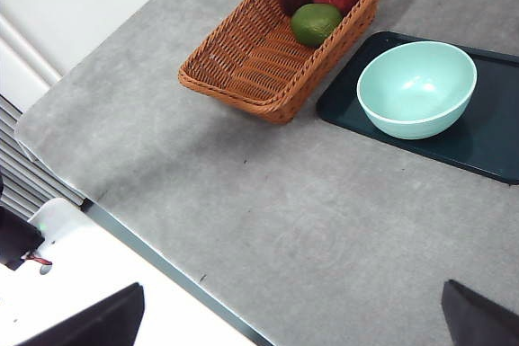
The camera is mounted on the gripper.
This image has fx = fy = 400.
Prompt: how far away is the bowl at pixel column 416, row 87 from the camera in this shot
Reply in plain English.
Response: The camera is separated from the bowl at pixel column 416, row 87 by 48.0 cm.

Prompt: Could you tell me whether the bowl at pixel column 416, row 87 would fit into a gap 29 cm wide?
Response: Yes.

